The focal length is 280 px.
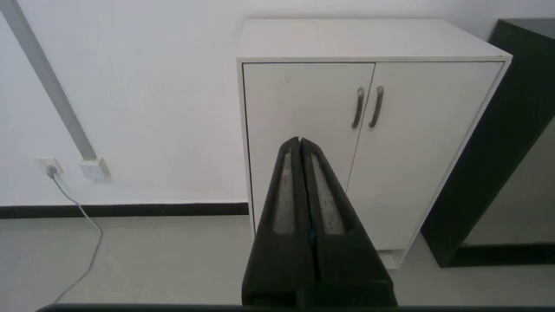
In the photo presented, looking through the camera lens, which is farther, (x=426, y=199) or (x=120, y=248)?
(x=120, y=248)

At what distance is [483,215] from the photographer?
930mm

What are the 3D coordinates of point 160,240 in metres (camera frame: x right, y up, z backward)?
(-0.502, -0.357, -1.250)

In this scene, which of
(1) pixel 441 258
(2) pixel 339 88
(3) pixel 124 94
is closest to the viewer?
(2) pixel 339 88

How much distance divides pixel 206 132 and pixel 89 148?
1.502 feet

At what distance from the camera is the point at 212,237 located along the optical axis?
1259 mm

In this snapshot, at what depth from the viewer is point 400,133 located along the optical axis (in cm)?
71.1

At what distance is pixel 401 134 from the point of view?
2.341ft

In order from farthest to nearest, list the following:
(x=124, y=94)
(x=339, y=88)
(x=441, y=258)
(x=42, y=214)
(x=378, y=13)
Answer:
(x=42, y=214), (x=441, y=258), (x=124, y=94), (x=378, y=13), (x=339, y=88)

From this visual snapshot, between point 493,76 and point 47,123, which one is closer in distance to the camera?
point 493,76

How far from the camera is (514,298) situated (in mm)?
1075

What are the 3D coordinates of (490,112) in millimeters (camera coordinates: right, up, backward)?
(662, 145, -868)

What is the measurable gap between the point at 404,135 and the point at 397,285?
0.70 meters

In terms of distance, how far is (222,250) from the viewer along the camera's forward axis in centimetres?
121.8

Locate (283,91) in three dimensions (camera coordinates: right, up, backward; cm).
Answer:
(1.7, 14.5, -61.0)

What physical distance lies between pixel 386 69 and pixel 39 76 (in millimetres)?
1013

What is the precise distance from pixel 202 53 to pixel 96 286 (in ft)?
3.18

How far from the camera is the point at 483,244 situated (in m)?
1.05

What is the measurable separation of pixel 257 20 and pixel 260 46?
0.807ft

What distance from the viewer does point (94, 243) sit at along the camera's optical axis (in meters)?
1.24

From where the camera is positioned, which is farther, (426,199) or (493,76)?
(426,199)

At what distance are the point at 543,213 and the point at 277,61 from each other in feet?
3.42

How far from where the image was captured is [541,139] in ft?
2.41
